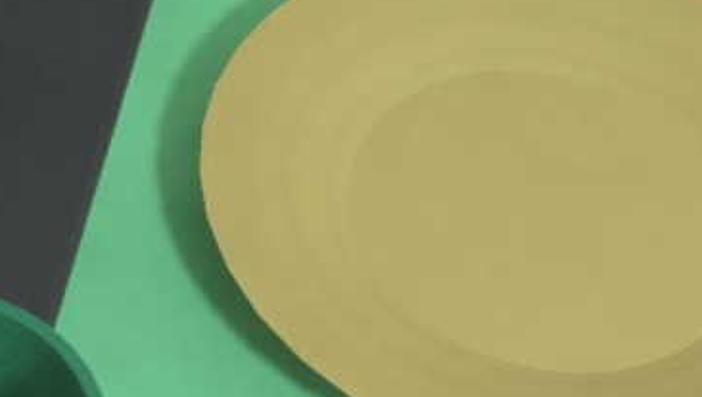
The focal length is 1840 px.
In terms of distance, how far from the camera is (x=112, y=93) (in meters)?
0.551

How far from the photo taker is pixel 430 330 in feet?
1.679

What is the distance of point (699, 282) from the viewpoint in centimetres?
53.6

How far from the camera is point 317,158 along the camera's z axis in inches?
21.47

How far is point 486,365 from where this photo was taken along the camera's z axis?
50.4 centimetres

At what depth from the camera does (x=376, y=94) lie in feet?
1.865

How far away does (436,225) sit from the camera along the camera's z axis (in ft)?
1.767

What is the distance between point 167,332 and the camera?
1.660ft
